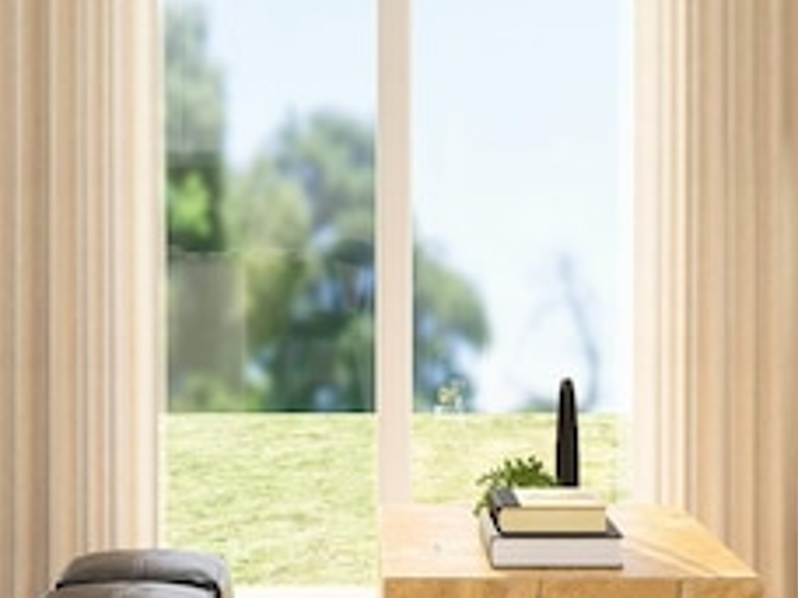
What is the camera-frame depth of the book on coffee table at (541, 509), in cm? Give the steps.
Edge pixels: (486, 512), (607, 512)
Actual size parallel to the image plane ≈ 25.4 cm
Apparent size = 607 − 486 = 121 px
Focal length ≈ 2080 px
Distance = focal length × actual size ÷ apparent size = 2080 × 25.4 ÷ 121 = 436.6 cm
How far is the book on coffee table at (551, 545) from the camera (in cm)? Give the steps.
Edge pixels: (481, 540), (622, 540)
Actual size parallel to the image plane ≈ 29.4 cm
Apparent size = 622 − 481 = 141 px
Distance = focal length × actual size ÷ apparent size = 2080 × 29.4 ÷ 141 = 433.7 cm
